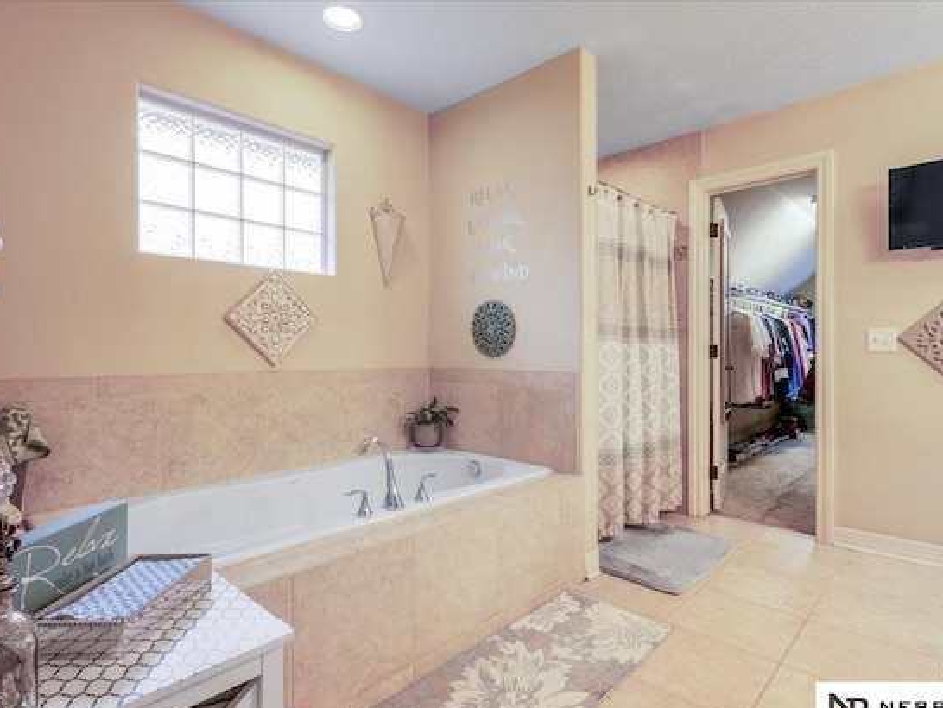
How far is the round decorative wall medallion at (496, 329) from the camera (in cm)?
280.9
